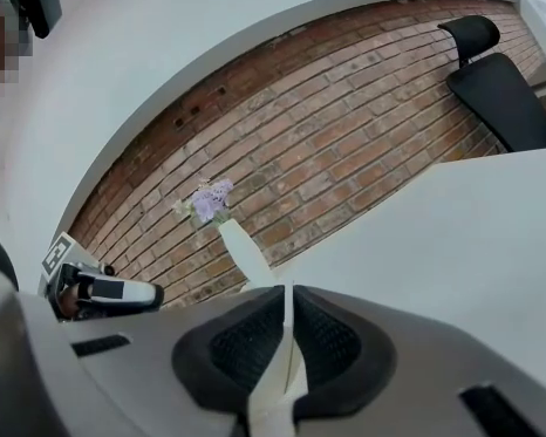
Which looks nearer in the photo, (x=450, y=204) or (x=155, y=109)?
(x=450, y=204)

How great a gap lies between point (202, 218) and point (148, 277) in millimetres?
551

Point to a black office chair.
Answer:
[495,77]

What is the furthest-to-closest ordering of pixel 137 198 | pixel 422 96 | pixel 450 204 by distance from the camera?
pixel 137 198 → pixel 422 96 → pixel 450 204

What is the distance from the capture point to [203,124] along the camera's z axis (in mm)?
562

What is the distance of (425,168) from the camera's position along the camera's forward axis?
484 millimetres

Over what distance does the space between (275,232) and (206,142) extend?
39.7cm

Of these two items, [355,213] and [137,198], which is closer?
[355,213]

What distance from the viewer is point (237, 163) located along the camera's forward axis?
570mm

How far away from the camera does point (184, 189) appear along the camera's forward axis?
0.611m

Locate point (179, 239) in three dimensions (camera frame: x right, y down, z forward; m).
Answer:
(-0.358, 0.085, 0.647)

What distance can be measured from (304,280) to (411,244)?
253mm

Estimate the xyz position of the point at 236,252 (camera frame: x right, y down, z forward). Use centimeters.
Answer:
(-10.1, 9.4, 48.3)

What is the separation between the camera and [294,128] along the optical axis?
525 millimetres

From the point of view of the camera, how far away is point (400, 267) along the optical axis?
0.842 ft

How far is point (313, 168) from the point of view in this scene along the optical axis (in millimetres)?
539

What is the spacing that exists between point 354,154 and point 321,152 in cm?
10.9

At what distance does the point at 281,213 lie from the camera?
1.895ft

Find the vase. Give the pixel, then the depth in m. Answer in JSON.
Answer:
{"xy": [250, 253], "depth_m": 0.477}
